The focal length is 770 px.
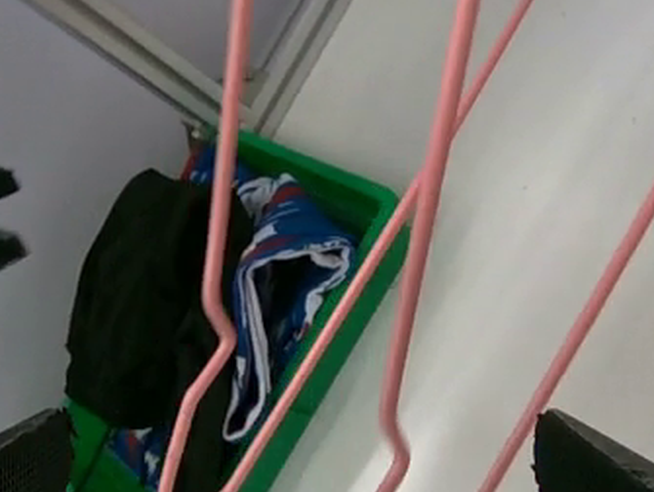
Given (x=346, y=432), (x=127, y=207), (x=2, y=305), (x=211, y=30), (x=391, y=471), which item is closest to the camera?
(x=391, y=471)

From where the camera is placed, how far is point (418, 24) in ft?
2.408

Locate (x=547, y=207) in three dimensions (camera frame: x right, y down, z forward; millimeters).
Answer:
(162, -27, 570)

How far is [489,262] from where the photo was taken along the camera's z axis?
581mm

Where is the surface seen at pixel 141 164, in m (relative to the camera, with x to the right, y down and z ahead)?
(-0.185, -0.080, 0.772)

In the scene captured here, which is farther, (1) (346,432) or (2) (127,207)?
(2) (127,207)

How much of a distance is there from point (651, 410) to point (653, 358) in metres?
0.034

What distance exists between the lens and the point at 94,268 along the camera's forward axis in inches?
26.92

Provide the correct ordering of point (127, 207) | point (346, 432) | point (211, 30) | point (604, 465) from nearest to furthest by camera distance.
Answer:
1. point (604, 465)
2. point (346, 432)
3. point (127, 207)
4. point (211, 30)

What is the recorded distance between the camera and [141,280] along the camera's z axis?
0.585m

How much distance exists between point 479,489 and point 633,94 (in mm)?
304

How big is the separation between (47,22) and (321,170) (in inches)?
10.67

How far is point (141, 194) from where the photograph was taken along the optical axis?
677 mm

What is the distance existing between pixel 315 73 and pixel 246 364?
368 millimetres

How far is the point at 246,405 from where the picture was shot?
0.547 m

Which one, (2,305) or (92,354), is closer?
(92,354)

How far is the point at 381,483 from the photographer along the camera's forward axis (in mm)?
538

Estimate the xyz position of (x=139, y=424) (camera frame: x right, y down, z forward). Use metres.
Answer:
(-0.155, 0.148, 0.619)

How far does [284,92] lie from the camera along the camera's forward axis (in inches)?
31.11

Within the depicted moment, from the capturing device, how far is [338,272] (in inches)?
22.45

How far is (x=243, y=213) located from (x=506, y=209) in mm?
200

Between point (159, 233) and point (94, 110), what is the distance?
19.1 cm

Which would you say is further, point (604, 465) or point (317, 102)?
point (317, 102)
